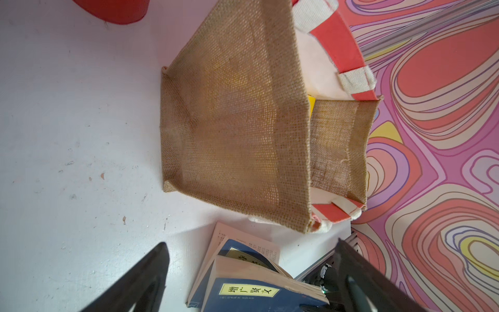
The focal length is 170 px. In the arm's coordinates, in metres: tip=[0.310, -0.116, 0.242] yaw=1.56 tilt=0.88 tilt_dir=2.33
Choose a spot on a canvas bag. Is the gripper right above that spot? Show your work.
Canvas bag: at (247, 151)
Where the gripper would land: (151, 200)
Gap right in the picture ≈ 0.035 m
Gap up in the picture ≈ 0.058 m
Picture right, in the arm's axes = (cos(yaw), sin(yaw)) = (cos(1.56), sin(1.56)) = (0.011, 1.000)
Picture up, in the arm's axes = (-sin(yaw), cos(yaw)) = (-1.000, 0.011)
Move = gap right × picture right + gap up × picture up = 0.035 × (0.011, 1.000) + 0.058 × (-1.000, 0.011) = (-0.058, 0.036) m
New position = tip + move = (0.310, -0.116) + (-0.058, 0.036) = (0.252, -0.080) m
Distance to move = √((-0.058)² + 0.036²) = 0.068 m
Lined up (within 0.02 m)? 0.068 ≥ 0.02, so no
